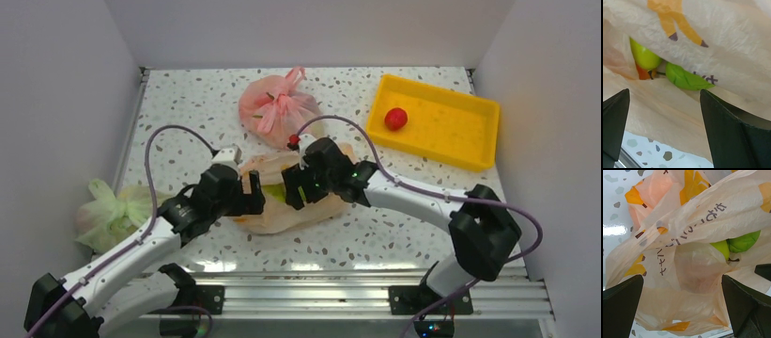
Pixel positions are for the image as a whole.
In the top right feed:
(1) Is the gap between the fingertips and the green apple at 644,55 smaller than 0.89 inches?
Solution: No
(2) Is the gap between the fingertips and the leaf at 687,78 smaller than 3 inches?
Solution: Yes
